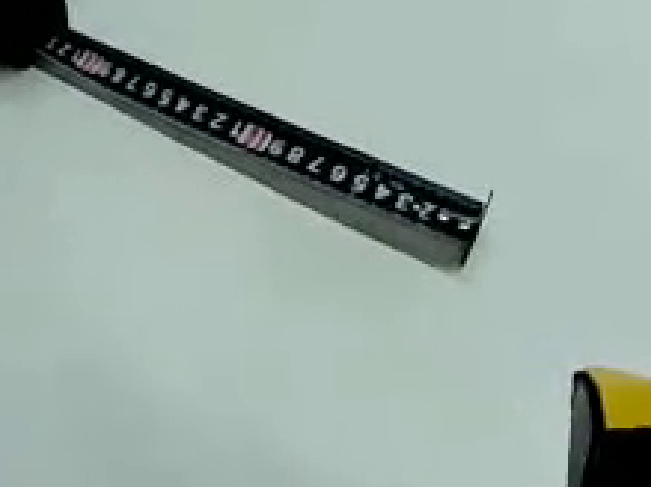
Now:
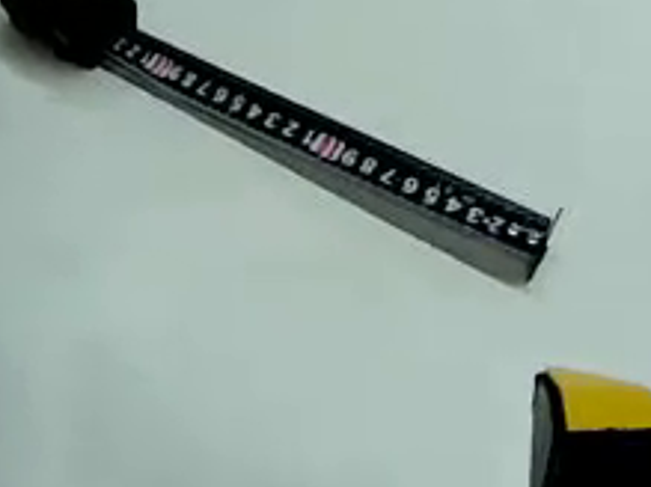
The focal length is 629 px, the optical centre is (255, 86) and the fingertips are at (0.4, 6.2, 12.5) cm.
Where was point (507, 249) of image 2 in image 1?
[436, 234]
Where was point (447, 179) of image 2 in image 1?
[375, 166]
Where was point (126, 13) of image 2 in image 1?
[56, 12]
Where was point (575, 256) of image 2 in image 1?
[508, 240]
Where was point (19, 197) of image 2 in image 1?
out of view
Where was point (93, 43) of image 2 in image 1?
[25, 44]
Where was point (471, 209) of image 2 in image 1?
[400, 195]
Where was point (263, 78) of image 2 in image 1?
[189, 71]
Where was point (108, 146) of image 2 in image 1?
[45, 148]
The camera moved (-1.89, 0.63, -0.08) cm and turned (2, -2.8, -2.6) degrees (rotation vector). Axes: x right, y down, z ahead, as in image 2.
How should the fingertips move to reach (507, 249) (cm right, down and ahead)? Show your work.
Match in image 1: (436, 234)
Lens distortion: too large to triangulate
Depth: about 22.3 cm
Right of the camera: about 9.7 cm
Down from the camera: about 6.3 cm
Offset = (right, down, depth) - fingertips = (9.7, 6.3, 22.3) - (0.4, 6.2, 12.5) = (9.3, 0.1, 9.8) cm
Between the fingers? no
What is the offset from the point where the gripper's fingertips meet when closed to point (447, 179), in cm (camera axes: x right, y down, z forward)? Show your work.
Match in image 1: (375, 166)
Lens distortion: too large to triangulate
Depth: about 24.9 cm
Right of the camera: about 7.9 cm
Down from the camera: about 3.8 cm
Offset = (right, down, depth) - fingertips = (7.9, 3.8, 24.9) - (0.4, 6.2, 12.5) = (7.5, -2.4, 12.4) cm
Between the fingers? no
